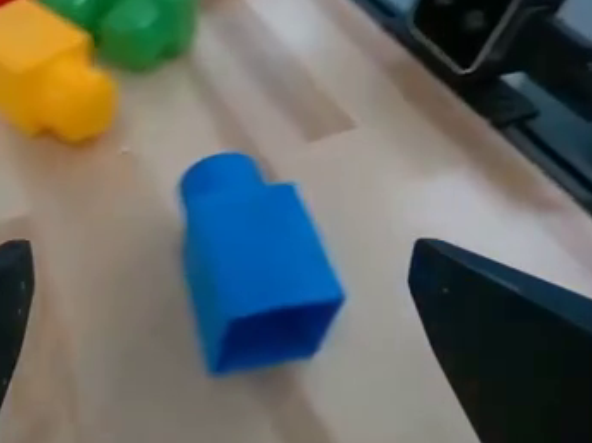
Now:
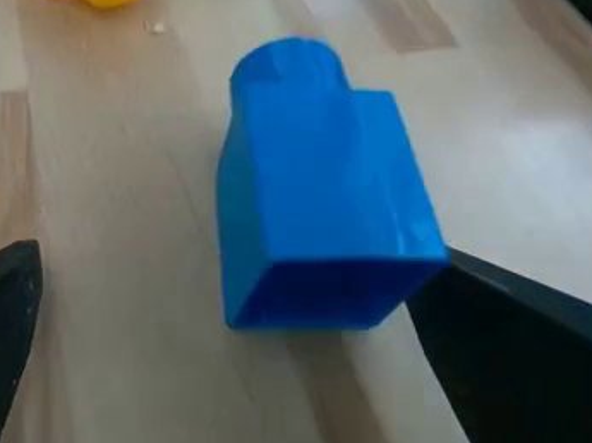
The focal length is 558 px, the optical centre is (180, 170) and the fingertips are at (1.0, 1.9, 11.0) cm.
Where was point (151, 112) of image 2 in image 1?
[127, 218]
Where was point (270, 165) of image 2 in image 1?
[216, 253]
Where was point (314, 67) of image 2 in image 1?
[239, 174]
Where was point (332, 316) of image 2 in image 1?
[276, 354]
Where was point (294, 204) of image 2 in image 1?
[236, 278]
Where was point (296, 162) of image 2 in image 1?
[233, 247]
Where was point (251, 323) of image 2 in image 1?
[224, 369]
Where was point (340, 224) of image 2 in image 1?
[268, 286]
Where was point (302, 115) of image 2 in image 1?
[234, 213]
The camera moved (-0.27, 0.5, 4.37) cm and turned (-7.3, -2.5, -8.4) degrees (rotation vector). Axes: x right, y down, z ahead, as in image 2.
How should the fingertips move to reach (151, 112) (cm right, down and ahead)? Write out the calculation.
In image 1: (127, 218)
Lens distortion: small
Without the rotation = (127, 218) rotated by (7.3, 2.5, 8.4) degrees = (150, 141)
Parallax in y = 141 - 112 = 29 px
Pixels from centre = 141 - 170 = -29 px
Depth = (focal length * move down - pixels from centre * move ahead) / parallax = (558 * 0.5 - (-29) * 4.37) / 29 = (279 - (-126.73)) / 29 = 405.73 / 29 = 14.0 cm
Right of the camera = (x - centre x) * depth / focal length = (151 - 180) * 14.0 / 558 = -0.7 cm
Down from the camera = (y - centre y) * depth / focal length = (112 - 170) * 14.0 / 558 = -1.5 cm
From the fingertips = (right, down, depth) - fingertips = (-0.7, -1.5, 14.0) - (1.0, 1.9, 11.0) = (-1.7, -3.4, 3.0) cm
Between the fingers? no
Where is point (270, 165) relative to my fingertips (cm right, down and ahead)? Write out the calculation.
In image 1: (216, 253)
Lens distortion: small
Without the rotation = (216, 253) rotated by (7.3, 2.5, 8.4) degrees = (233, 188)
Parallax in x = 233 - 270 = -37 px
Pixels from centre = 233 - 180 = 53 px
Depth = (focal length * move right - pixels from centre * move ahead) / parallax = (558 * (-0.27) - 53 * 4.37) / (-37) = (-150.66 - 231.61) / (-37) = -382.27 / (-37) = 10.3 cm
Right of the camera = (x - centre x) * depth / focal length = (270 - 180) * 10.3 / 558 = 1.7 cm
Down from the camera = (y - centre y) * depth / focal length = (165 - 170) * 10.3 / 558 = -0.1 cm
From the fingertips = (right, down, depth) - fingertips = (1.7, -0.1, 10.3) - (1.0, 1.9, 11.0) = (0.7, -2.0, -0.7) cm
Between the fingers? no
